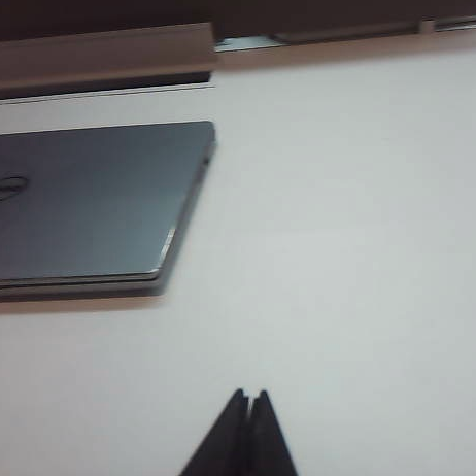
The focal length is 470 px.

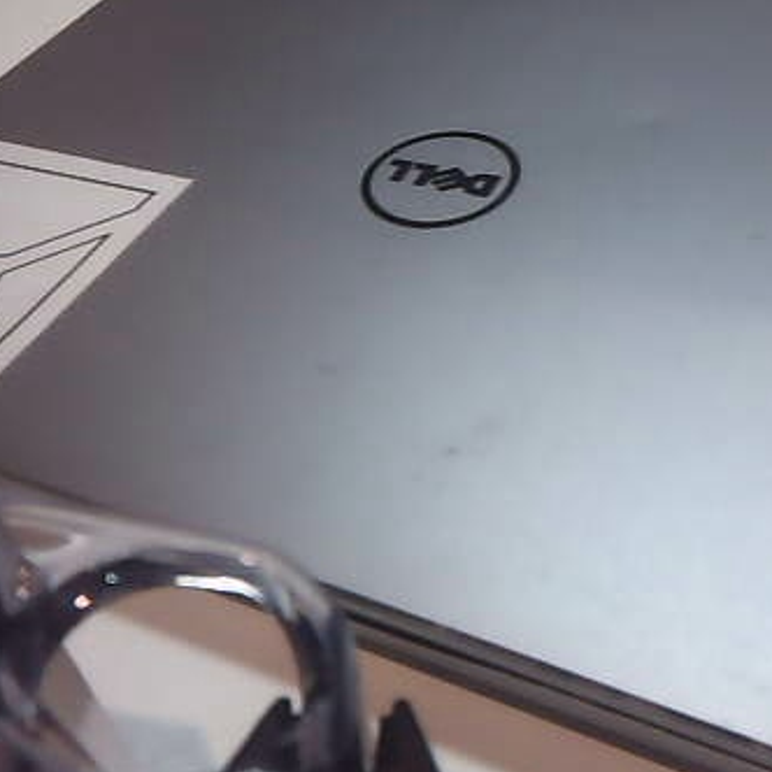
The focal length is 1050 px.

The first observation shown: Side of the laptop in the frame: left.
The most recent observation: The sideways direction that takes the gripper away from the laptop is left.
